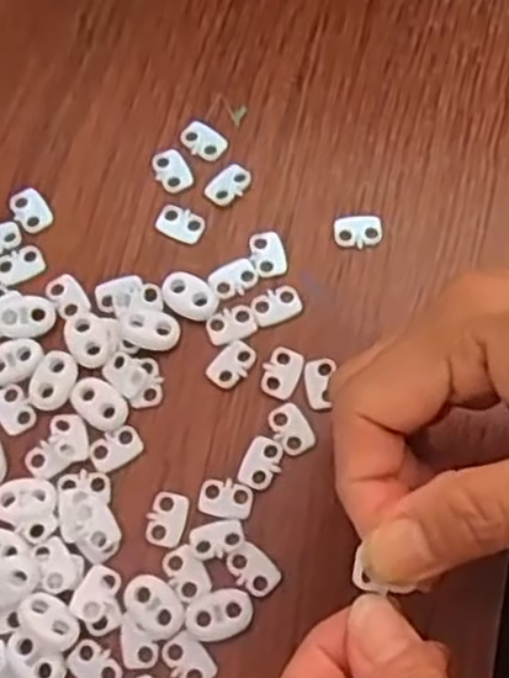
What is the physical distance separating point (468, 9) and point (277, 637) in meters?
0.276

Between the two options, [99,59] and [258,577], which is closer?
[258,577]

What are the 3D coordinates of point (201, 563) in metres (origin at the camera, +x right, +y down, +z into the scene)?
(-0.018, 0.078, 0.297)

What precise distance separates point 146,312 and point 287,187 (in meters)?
0.079

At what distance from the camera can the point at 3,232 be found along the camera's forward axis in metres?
0.346

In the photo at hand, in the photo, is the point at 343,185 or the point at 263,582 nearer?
the point at 263,582

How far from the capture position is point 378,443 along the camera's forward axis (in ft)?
0.740

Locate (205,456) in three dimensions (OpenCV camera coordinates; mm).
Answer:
(-18, 43, 313)

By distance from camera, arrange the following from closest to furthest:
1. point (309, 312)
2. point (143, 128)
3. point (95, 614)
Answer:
point (95, 614)
point (309, 312)
point (143, 128)

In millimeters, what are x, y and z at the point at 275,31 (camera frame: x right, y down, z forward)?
(9, -134, 379)

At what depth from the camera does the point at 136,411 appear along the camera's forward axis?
31.9cm

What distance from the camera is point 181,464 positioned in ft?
1.024

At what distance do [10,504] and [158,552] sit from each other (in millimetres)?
55

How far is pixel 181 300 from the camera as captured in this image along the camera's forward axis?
0.330 metres

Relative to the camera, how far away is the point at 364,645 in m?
0.213

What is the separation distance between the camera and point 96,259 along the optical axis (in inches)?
13.50

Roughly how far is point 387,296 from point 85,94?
0.517 ft

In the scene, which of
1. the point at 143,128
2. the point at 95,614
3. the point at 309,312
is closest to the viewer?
the point at 95,614

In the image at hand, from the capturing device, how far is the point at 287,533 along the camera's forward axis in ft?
0.993

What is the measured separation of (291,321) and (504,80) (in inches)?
5.67

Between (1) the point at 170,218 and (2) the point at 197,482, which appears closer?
(2) the point at 197,482

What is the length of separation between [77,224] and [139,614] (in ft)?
0.504

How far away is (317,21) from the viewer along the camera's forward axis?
1.246ft
